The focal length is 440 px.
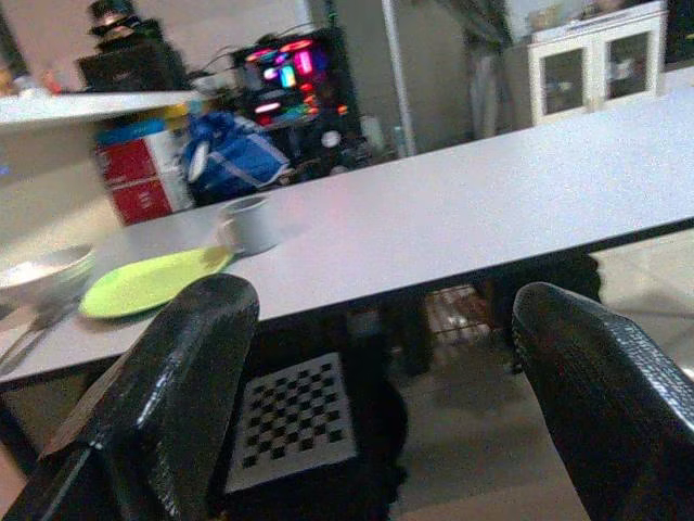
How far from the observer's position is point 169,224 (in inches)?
40.86

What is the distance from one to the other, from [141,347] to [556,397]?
73 millimetres

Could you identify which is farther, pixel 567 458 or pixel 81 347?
pixel 81 347

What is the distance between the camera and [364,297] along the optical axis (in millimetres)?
490

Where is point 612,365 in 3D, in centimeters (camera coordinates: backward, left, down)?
(-6.9, -4.1, 1.6)

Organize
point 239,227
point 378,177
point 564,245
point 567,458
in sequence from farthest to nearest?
1. point 378,177
2. point 239,227
3. point 564,245
4. point 567,458

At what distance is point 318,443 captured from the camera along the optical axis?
954mm

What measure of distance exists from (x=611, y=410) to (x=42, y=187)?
3.697 ft

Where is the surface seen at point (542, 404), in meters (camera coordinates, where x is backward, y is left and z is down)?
(-0.089, -0.039, 0.029)

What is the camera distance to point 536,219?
0.573 m

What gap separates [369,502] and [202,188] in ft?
2.920

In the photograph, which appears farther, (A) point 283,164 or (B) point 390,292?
(A) point 283,164

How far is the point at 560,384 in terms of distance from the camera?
0.081 metres

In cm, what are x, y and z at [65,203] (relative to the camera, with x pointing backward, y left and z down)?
(-99.4, 63.9, -13.1)

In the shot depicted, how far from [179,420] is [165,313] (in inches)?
0.84

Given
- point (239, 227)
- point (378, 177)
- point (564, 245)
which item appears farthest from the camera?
point (378, 177)

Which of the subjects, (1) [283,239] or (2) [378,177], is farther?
(2) [378,177]

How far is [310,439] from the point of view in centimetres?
97.2

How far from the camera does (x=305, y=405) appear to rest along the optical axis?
107.1cm

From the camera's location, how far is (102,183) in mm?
1158

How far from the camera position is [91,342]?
543 millimetres

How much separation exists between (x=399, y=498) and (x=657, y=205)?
32.99 inches

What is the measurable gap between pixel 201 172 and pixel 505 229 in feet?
2.903
